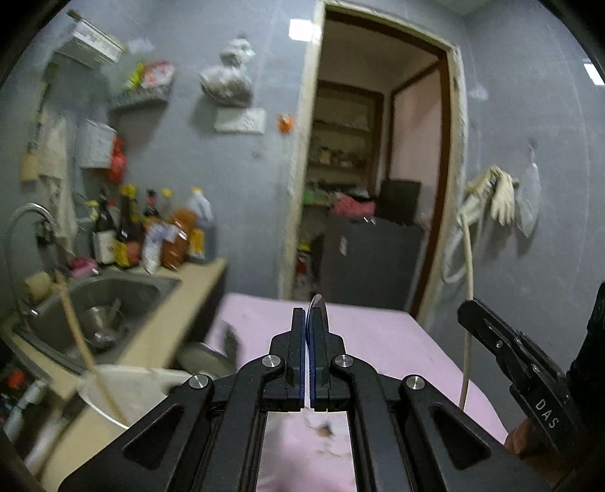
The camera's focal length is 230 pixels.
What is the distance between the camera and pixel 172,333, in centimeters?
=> The depth is 37.8 cm.
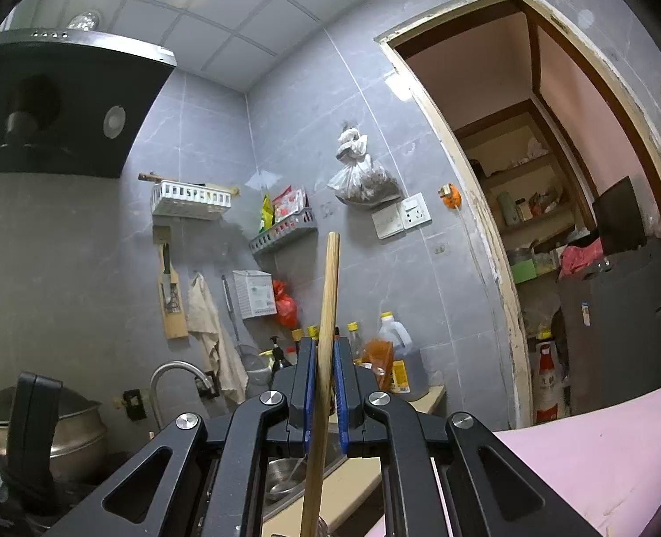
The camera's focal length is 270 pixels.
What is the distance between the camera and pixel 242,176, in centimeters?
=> The depth is 108.0 cm.
